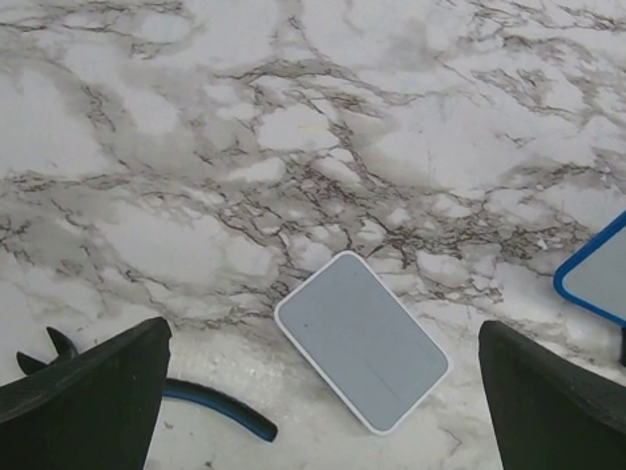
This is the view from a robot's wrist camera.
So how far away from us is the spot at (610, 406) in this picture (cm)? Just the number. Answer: 7.9
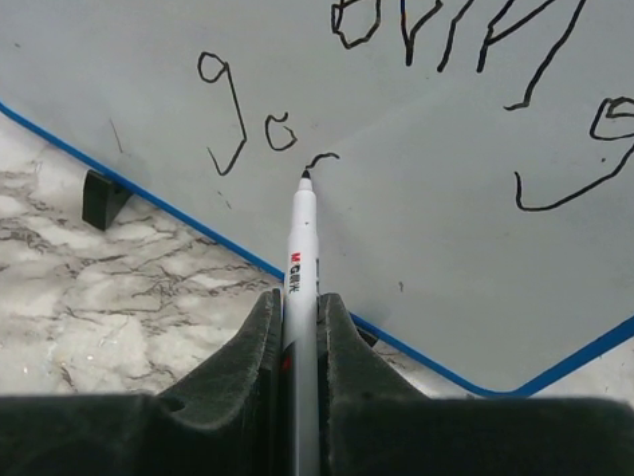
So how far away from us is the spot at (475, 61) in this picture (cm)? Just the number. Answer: 12.5
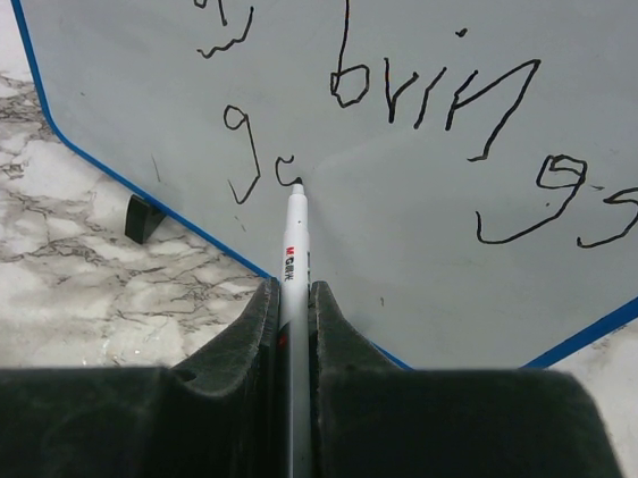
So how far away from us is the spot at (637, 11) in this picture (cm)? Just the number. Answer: 9.6
